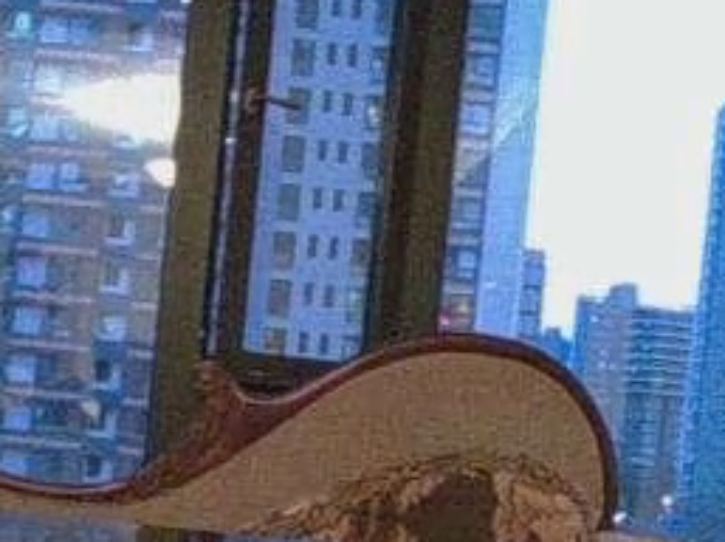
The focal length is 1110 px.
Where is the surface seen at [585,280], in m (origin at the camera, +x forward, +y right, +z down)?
(2.722, 0.539, 0.030)

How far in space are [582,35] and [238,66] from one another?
0.84 meters

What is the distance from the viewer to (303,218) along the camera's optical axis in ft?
8.64

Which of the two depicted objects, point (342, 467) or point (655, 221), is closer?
point (342, 467)

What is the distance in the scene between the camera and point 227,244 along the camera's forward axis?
97.77 inches

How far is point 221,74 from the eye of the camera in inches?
105.49

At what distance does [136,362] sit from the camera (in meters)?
2.61

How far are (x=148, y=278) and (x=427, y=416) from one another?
0.97 m

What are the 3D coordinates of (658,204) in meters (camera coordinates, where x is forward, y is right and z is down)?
(2.754, 0.716, -0.153)

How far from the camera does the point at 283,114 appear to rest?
2.64m

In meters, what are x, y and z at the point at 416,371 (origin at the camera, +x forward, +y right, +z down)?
(1.956, 0.095, 0.179)

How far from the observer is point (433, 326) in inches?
104.60

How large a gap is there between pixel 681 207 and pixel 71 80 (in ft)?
4.89

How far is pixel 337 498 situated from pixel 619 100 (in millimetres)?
1443

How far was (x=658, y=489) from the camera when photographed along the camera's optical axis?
2704 millimetres

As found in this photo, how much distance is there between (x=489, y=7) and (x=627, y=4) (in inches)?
13.21

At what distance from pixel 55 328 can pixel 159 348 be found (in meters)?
0.25

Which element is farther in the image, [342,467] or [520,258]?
[520,258]

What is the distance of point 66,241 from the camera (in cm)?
261.4

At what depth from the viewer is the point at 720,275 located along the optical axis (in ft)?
9.05
